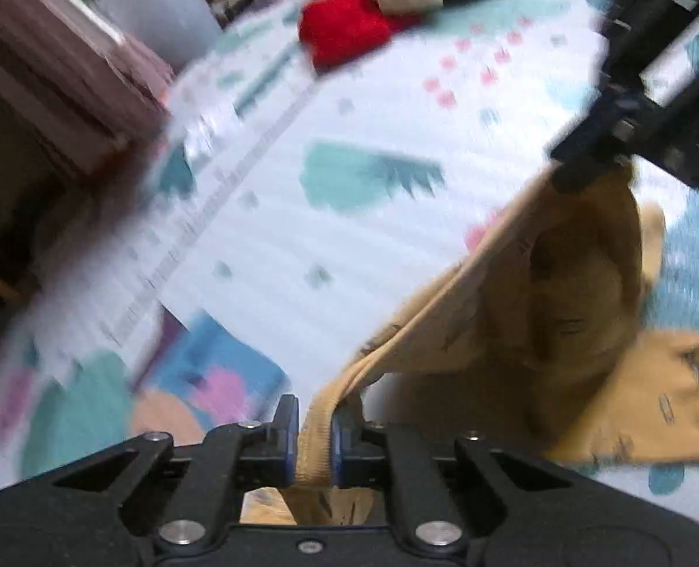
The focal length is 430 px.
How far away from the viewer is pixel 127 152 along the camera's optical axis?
3.032 ft

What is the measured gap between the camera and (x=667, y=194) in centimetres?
30.1

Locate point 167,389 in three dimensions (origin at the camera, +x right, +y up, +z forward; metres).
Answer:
(-0.206, -0.120, 0.451)

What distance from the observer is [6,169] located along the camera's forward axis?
92.2cm

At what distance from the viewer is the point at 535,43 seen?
477mm

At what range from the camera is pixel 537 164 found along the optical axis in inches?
15.07

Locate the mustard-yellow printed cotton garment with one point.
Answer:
(565,326)

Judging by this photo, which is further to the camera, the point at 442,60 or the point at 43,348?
the point at 43,348

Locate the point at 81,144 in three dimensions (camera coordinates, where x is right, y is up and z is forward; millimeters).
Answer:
(-572, 313, 771)

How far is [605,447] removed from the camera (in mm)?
236

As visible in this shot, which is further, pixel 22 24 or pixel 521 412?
pixel 22 24

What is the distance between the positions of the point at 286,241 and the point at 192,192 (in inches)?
10.63

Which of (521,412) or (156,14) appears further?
(156,14)

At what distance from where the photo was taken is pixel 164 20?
3.222 ft

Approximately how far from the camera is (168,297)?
53.8 centimetres

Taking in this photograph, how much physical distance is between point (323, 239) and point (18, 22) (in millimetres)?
628

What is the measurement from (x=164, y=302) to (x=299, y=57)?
20.85 inches

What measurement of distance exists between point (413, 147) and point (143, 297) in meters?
0.417
